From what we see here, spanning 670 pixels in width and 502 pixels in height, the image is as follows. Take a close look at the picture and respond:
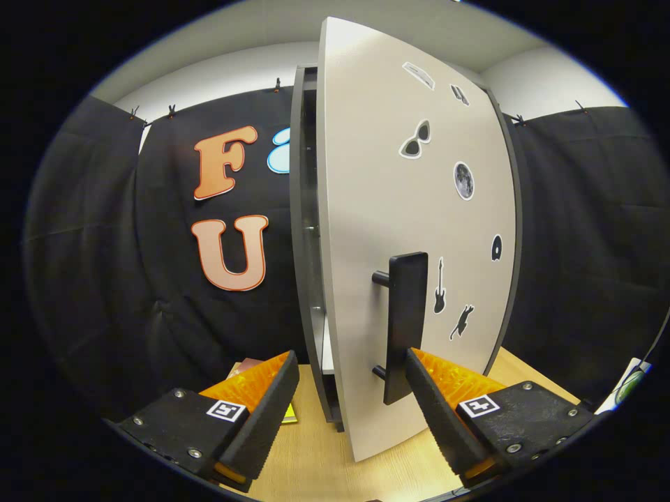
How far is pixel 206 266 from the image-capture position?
745 millimetres

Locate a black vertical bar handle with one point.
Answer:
(405, 324)

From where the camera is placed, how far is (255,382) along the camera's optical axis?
10.1 centimetres

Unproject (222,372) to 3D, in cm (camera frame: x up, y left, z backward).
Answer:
(-62.2, 52.5, -80.9)

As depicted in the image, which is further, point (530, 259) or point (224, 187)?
point (530, 259)

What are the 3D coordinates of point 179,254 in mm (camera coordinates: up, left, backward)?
(-9, 600, -731)

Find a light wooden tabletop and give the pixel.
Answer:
(319, 453)

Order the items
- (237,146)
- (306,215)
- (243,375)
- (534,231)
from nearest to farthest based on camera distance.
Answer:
(243,375), (306,215), (237,146), (534,231)

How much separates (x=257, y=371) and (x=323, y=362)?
0.942 ft

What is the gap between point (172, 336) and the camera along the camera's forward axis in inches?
29.28

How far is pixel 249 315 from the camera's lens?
30.85 inches

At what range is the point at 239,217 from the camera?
2.405ft

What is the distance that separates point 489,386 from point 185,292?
3.152ft

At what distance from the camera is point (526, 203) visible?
2.772ft

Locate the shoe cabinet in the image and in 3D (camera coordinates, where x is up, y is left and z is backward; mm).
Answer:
[303, 230], at (32, 43, -309)

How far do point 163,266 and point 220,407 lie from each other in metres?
0.919

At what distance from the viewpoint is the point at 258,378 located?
10.6 centimetres

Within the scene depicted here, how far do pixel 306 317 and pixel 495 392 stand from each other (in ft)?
0.959

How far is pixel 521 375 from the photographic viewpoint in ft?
1.629

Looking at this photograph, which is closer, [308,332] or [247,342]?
[308,332]
